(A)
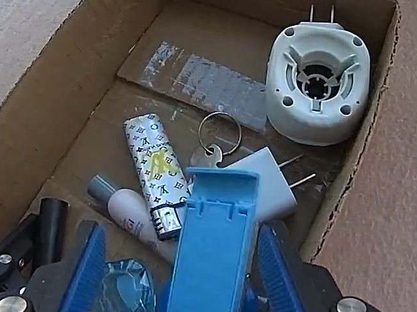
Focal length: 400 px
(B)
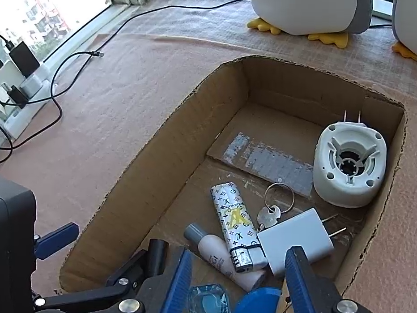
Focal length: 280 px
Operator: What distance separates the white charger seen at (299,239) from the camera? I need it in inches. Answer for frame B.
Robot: 7.4 inches
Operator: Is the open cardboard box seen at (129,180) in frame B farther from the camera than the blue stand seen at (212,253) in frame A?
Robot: yes
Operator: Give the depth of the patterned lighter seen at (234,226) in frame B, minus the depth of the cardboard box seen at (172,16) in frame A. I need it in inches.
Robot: -3.0 inches
